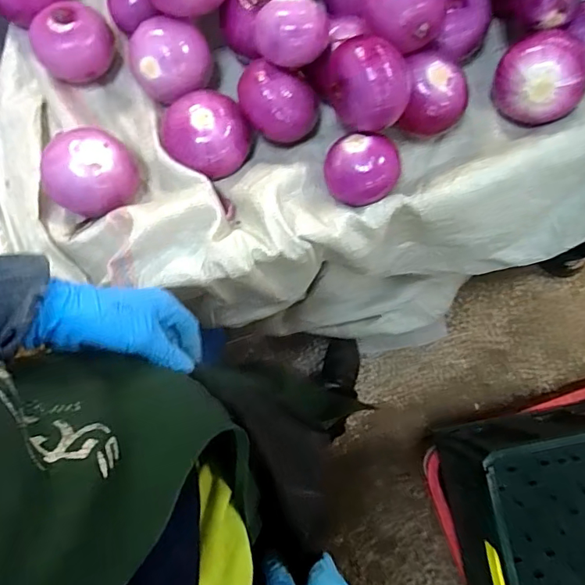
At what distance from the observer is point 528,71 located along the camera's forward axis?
0.476 metres

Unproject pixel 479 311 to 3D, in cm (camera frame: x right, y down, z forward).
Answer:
(52.0, 5.2, 137.7)

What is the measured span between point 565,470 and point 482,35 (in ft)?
2.824

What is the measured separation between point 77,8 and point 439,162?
42.9 cm

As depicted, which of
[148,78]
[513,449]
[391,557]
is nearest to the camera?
[148,78]

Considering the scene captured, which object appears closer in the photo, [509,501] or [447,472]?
[447,472]

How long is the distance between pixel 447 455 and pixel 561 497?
0.303 meters

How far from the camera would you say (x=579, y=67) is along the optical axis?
0.469 m

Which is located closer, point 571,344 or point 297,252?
point 297,252

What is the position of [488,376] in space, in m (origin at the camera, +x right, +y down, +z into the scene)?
(0.535, 0.230, 1.355)

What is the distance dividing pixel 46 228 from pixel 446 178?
414mm

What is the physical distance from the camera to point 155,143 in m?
0.524

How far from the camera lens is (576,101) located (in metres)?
0.493

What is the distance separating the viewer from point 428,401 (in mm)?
1340

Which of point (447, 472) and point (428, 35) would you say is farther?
point (447, 472)

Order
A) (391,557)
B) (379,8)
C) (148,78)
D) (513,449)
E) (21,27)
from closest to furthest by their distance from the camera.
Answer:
(379,8) → (148,78) → (21,27) → (513,449) → (391,557)

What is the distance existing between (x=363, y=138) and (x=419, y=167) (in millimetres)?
93

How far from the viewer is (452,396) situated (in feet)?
4.413

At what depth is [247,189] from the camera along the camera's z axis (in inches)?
19.68

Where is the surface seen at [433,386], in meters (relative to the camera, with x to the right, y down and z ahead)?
(0.383, 0.255, 1.350)

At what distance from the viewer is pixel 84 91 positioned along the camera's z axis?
22.36 inches

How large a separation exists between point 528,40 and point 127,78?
0.435 metres

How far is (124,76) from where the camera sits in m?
0.568
